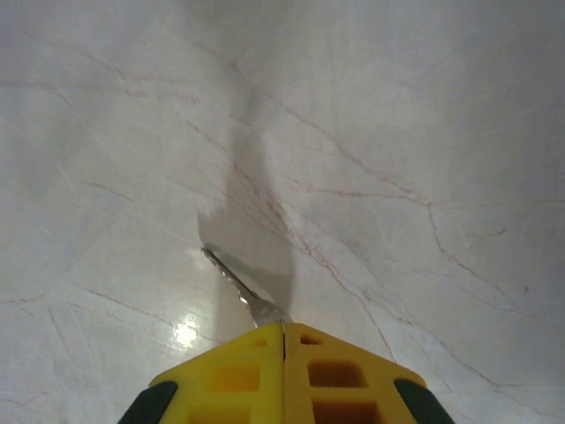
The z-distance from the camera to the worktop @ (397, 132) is 0.11 m.
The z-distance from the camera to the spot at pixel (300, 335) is 0.08 m.
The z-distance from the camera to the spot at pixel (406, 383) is 0.06 m.
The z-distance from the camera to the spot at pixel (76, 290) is 0.13 m.
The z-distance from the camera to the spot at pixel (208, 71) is 0.11 m.
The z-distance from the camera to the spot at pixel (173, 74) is 0.12 m.
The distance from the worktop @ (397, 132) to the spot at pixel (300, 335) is 0.07 m.
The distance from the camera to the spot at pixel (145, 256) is 0.12 m.
